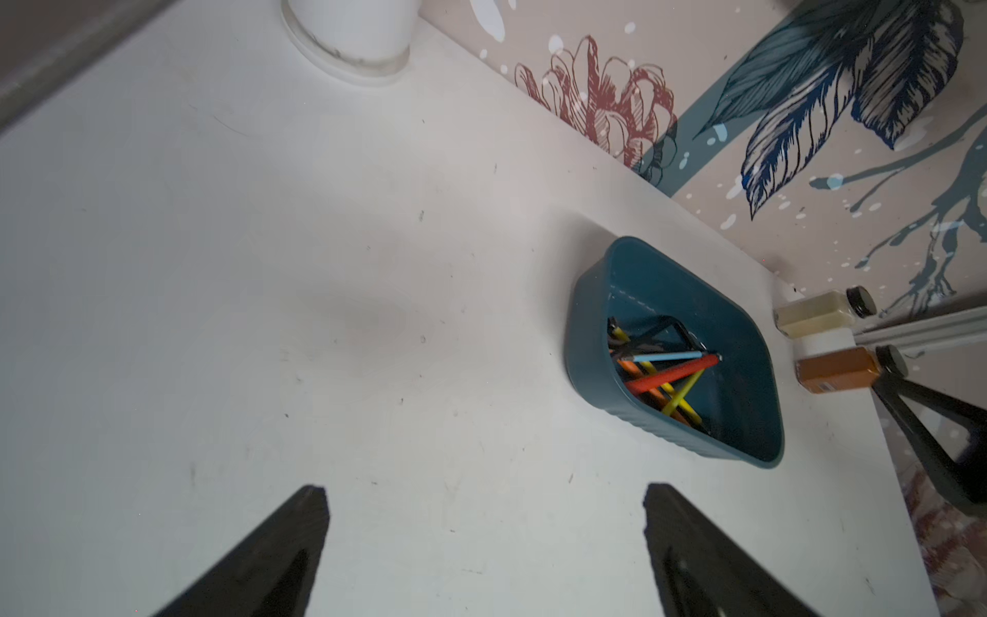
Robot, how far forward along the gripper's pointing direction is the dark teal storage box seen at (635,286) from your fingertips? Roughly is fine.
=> 289 millimetres
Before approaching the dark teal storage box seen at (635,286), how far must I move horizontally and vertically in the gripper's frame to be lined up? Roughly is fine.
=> right: 165 millimetres, down: 72 millimetres
